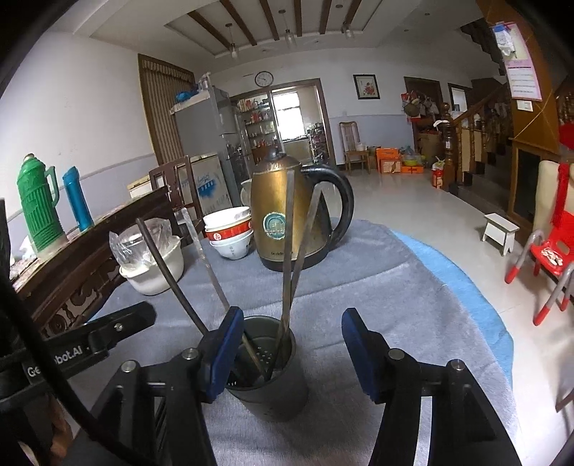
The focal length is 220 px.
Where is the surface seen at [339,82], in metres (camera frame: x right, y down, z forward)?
(0.947, -3.296, 3.268)

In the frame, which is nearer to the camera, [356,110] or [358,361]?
[358,361]

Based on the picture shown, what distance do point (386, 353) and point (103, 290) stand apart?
707mm

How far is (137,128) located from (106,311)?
219.3cm

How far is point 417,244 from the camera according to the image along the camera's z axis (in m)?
0.416

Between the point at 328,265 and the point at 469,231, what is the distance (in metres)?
1.771

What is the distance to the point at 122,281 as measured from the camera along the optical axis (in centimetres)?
55.1

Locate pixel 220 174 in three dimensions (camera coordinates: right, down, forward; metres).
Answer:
(-0.806, -0.899, 2.344)

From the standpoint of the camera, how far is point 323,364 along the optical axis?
0.239 metres

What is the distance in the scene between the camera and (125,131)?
1.427 metres

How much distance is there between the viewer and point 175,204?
4.673ft

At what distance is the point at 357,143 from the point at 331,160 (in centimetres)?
65.2

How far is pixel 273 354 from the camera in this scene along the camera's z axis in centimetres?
17.7

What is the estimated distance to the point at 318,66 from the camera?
3105mm

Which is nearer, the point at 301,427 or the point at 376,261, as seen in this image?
the point at 301,427

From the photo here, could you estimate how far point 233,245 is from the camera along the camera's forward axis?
468 mm

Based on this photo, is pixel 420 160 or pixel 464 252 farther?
pixel 420 160

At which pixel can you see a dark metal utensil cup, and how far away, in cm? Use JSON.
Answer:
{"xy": [267, 373], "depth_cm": 16.9}
